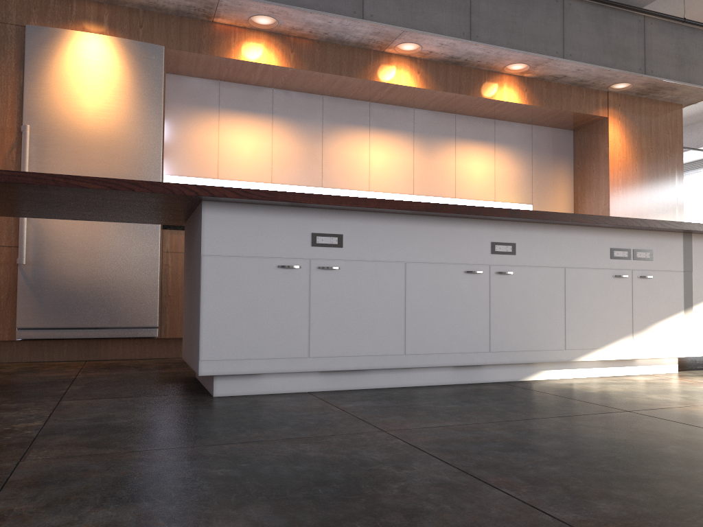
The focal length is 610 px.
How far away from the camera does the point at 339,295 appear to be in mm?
3038

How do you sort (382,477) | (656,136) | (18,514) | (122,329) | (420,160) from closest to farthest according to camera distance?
1. (18,514)
2. (382,477)
3. (122,329)
4. (420,160)
5. (656,136)

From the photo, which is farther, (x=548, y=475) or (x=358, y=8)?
(x=358, y=8)

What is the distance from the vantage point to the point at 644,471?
1.62 metres

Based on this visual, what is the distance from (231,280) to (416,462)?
1476 millimetres

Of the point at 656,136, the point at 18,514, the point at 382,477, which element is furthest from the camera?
the point at 656,136

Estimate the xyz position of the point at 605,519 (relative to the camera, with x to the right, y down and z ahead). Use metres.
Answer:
(0.47, 0.50, 1.26)

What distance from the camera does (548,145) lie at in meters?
6.85

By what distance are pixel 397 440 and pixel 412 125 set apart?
15.5ft

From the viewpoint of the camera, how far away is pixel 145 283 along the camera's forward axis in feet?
15.2

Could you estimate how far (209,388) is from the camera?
297 cm

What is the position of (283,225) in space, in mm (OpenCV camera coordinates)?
(-456, -249, 2941)

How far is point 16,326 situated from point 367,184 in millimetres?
3236

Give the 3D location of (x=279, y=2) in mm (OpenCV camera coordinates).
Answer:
(-753, -2097, 4645)

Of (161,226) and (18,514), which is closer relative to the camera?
(18,514)

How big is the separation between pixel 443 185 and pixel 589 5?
2181 millimetres

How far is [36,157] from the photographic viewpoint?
4376 mm

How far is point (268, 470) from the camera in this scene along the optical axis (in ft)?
5.29

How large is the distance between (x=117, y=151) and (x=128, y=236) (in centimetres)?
64

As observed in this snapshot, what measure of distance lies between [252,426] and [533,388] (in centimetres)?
163

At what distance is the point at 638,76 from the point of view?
6.06 metres

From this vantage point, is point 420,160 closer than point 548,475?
No

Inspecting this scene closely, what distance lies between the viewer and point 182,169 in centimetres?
533
